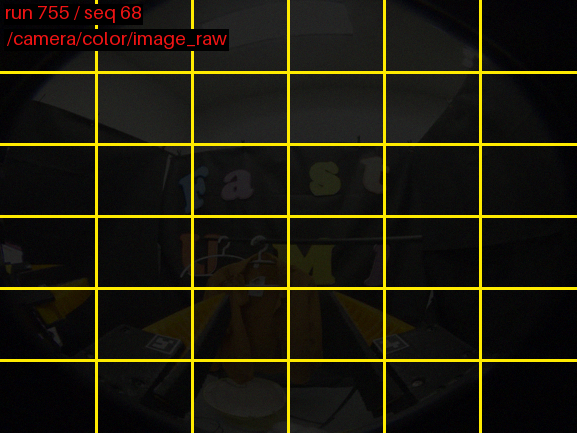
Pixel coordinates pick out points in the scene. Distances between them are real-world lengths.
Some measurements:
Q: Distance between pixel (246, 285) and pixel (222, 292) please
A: about 0.099 meters
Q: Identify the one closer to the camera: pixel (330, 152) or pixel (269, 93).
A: pixel (330, 152)
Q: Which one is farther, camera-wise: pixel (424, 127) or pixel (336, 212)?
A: pixel (424, 127)
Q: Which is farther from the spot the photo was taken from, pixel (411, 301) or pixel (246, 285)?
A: pixel (411, 301)
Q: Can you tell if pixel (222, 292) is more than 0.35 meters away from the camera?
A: yep
